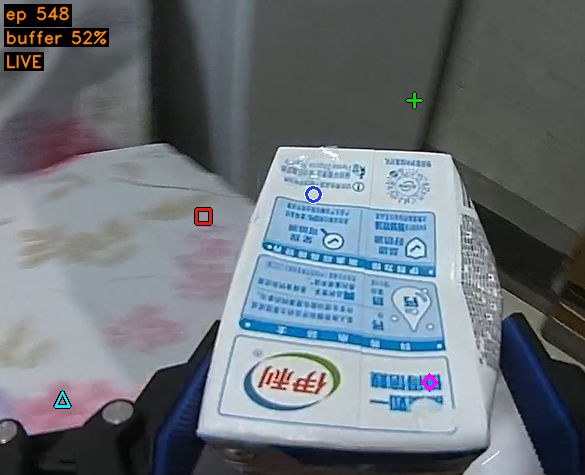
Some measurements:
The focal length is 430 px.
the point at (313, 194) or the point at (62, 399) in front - the point at (313, 194)
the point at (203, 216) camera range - 0.320 m
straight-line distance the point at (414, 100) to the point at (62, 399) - 0.817 m
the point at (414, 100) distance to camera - 0.823 m
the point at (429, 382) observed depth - 0.081 m
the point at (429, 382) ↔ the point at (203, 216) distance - 0.262 m
